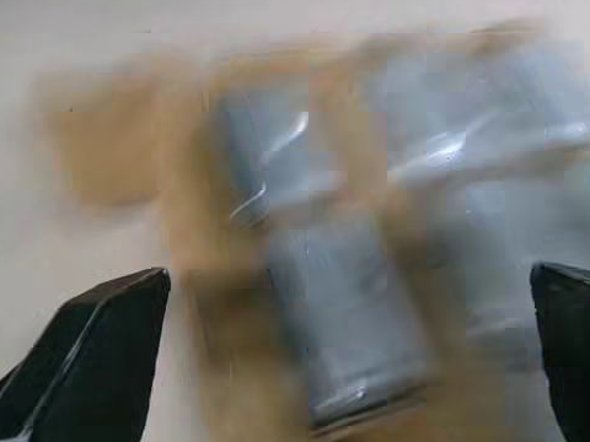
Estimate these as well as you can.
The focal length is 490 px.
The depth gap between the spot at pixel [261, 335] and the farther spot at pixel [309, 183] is 21 mm.
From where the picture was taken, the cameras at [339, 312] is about 115 mm away.
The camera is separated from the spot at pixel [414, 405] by 104 mm.
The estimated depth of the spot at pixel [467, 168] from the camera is 142 mm.
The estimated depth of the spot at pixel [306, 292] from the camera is 117 mm.
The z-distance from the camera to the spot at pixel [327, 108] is 148 mm.
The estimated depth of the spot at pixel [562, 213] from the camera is 136 mm.
